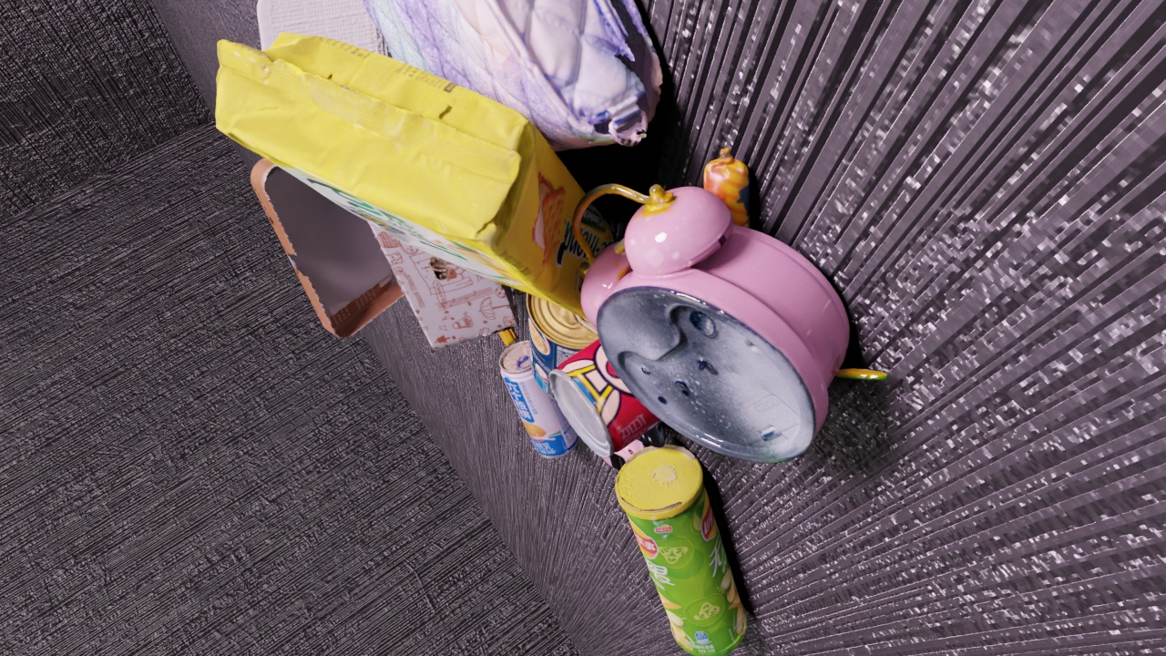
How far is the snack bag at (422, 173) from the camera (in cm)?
46.8
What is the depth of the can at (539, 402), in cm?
91.1
